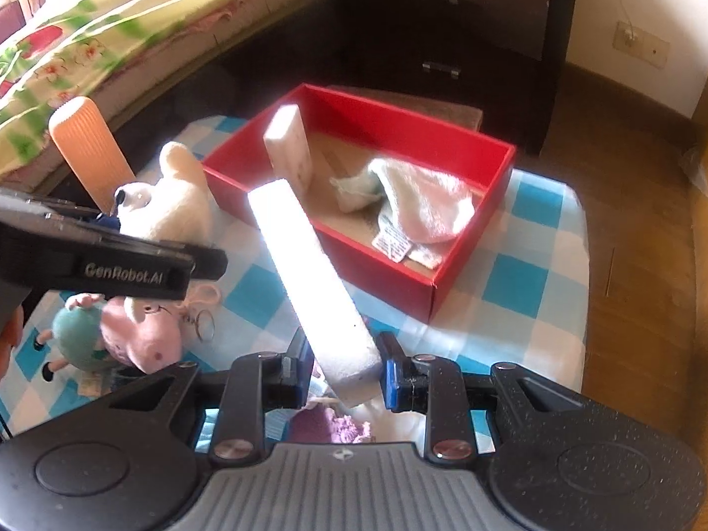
Turn this photo 90° to the right: does the orange ribbed cylinder seen at (84, 150) end up below or above the dark drawer chest?
(A) above
(B) below
Answer:
A
Calling sorted(objects, key=lambda o: o.y) on pixel coordinates with y pointing down, which is last, the long white sponge block seen at (309, 275) or the dark drawer chest?
(A) the long white sponge block
(B) the dark drawer chest
Answer:
A
Which way, right or left in the image, would the dark drawer chest be shoved if the orange ribbed cylinder seen at (84, 150) were pushed straight into it?
(A) right
(B) left
Answer:
A
If a point cloud filter discards everything beyond a cutoff distance, which of the orange ribbed cylinder seen at (84, 150) or the dark drawer chest could survive while the other is cut?
(A) the orange ribbed cylinder
(B) the dark drawer chest
Answer:
A
After exchanging the positions of the long white sponge block seen at (309, 275) and the orange ribbed cylinder seen at (84, 150), would the camera see the orange ribbed cylinder seen at (84, 150) as the nearer of the two?
(A) yes
(B) no
Answer:
A
A scan reads the image's pixels row by row starting from the top. Which does it reach first, the long white sponge block seen at (309, 275) or the orange ribbed cylinder seen at (84, 150)?
(A) the long white sponge block
(B) the orange ribbed cylinder
Answer:
B
